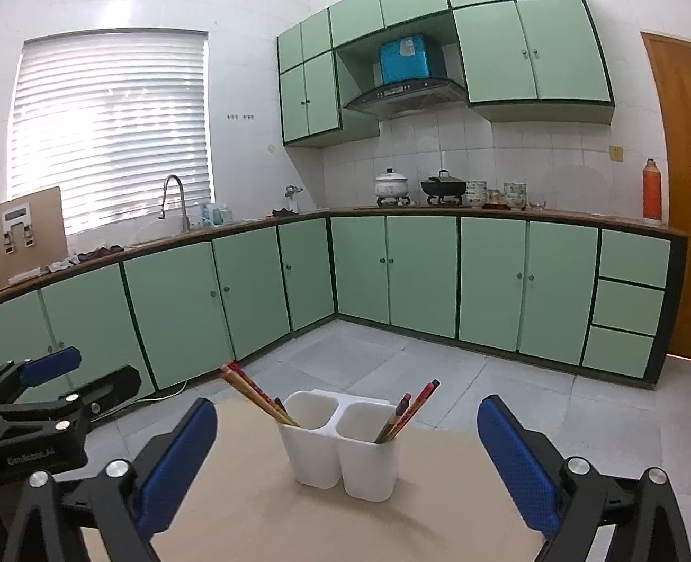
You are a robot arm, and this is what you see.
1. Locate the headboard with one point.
I don't see the headboard anywhere in the frame.
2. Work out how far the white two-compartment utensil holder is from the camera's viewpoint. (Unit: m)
About 0.33 m from the camera.
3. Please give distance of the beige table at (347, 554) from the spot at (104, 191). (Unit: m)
Best guess: 2.11 m.
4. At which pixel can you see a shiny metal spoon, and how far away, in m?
I can't tell, because I don't see any shiny metal spoon.
